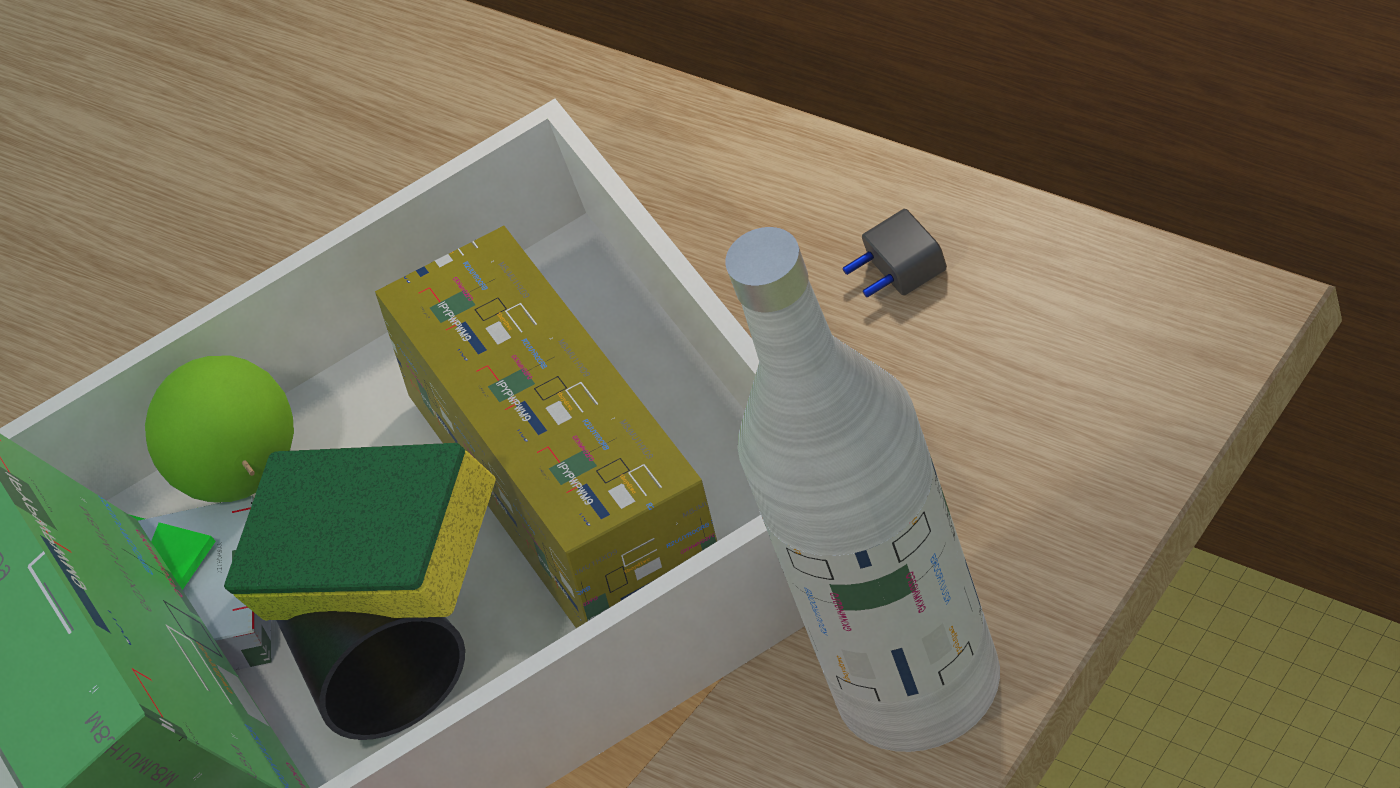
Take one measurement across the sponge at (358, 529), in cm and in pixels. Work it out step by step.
Actual size ~ 7.8 cm
Opposite edges: (358, 447), (360, 612)
Size in pixels = sqrt((360 - 358)**2 + (612 - 447)**2) = 165 px
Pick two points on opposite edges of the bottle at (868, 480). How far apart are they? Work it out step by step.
Actual size ~ 7.5 cm
Opposite edges: (762, 516), (931, 459)
Size in pixels = sqrt((931 - 762)**2 + (516 - 459)**2) = 178 px
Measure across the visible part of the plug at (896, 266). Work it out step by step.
Actual size ~ 3.6 cm
Opposite edges: (873, 228), (911, 290)
Size in pixels = sqrt((911 - 873)**2 + (290 - 228)**2) = 73 px
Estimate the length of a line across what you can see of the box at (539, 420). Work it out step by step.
Actual size ~ 7.6 cm
Opposite edges: (480, 463), (614, 367)
Size in pixels = sqrt((614 - 480)**2 + (463 - 367)**2) = 165 px
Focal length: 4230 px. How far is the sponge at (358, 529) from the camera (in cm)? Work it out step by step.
Depth = focal length * actual size / size in pixels = 4230 * 7.8 / 165 = 200.0 cm
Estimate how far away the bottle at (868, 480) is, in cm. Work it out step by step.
Depth = focal length * actual size / size in pixels = 4230 * 7.5 / 178 = 178.2 cm
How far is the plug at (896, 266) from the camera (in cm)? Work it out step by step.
Depth = focal length * actual size / size in pixels = 4230 * 3.6 / 73 = 208.6 cm
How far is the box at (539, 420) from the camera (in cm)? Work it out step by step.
Depth = focal length * actual size / size in pixels = 4230 * 7.6 / 165 = 194.8 cm
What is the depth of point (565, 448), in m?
1.93
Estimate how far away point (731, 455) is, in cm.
200.6
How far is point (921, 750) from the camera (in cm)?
187.8
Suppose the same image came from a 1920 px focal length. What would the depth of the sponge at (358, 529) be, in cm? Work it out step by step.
Depth = focal length * actual size / size in pixels = 1920 * 7.8 / 165 = 90.8 cm
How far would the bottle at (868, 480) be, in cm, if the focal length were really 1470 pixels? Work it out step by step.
Depth = focal length * actual size / size in pixels = 1470 * 7.5 / 178 = 61.9 cm
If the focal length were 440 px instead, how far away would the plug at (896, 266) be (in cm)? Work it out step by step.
Depth = focal length * actual size / size in pixels = 440 * 3.6 / 73 = 21.7 cm
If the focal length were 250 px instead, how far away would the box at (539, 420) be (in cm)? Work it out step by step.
Depth = focal length * actual size / size in pixels = 250 * 7.6 / 165 = 11.5 cm
